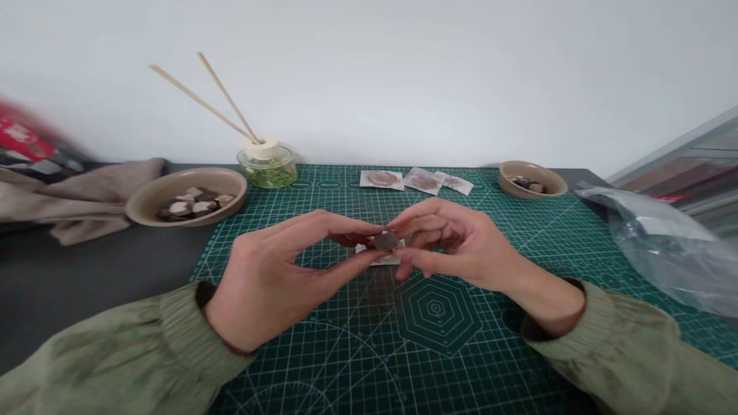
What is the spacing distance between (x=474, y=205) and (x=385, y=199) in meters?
0.151

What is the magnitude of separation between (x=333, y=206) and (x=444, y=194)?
185 mm

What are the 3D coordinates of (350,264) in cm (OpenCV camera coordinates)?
(-1.3, 5.9, 16.2)

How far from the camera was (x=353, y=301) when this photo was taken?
0.704 ft

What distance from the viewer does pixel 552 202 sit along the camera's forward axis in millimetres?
352

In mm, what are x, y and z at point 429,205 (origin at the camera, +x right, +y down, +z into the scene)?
(53, -2, 175)

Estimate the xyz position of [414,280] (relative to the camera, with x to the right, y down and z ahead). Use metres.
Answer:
(0.053, 0.111, 0.233)

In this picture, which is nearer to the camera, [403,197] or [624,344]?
[624,344]

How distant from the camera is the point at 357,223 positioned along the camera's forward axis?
6.11 inches

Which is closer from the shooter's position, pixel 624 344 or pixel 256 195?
pixel 624 344

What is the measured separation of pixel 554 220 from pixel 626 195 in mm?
166

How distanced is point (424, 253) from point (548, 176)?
13.66 inches

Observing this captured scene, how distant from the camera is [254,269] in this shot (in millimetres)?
123

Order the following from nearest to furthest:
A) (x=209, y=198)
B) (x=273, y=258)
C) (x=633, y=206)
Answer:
(x=273, y=258), (x=209, y=198), (x=633, y=206)

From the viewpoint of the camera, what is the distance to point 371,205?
31.1 cm

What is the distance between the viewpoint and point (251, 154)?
0.279 m

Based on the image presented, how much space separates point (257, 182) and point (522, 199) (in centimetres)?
43.9

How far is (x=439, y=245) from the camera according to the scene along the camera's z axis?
0.218 meters

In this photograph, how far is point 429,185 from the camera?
0.349 meters

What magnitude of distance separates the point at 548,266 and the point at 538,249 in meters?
0.031

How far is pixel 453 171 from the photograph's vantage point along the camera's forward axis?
15.49 inches

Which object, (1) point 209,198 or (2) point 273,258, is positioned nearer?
(2) point 273,258

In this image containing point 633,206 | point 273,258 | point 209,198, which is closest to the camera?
point 273,258
